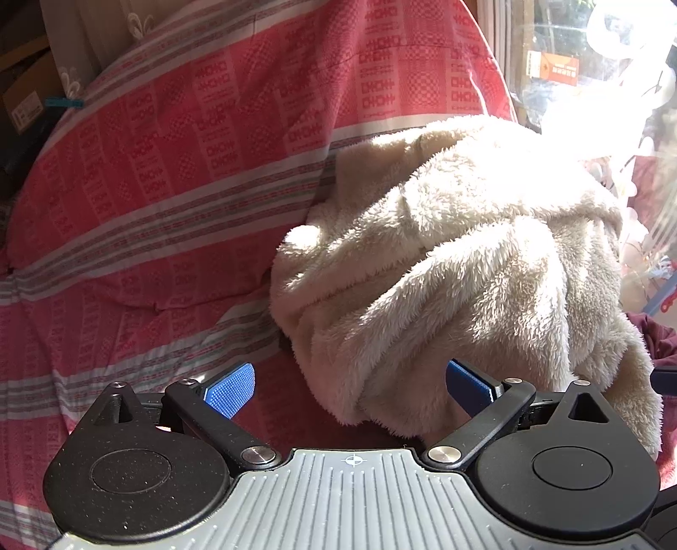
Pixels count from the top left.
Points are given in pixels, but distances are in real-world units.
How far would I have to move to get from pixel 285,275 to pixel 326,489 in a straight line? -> About 26.9 centimeters.
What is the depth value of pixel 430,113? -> About 34.3 centimeters.
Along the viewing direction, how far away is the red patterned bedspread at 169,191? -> About 37.9 centimeters.
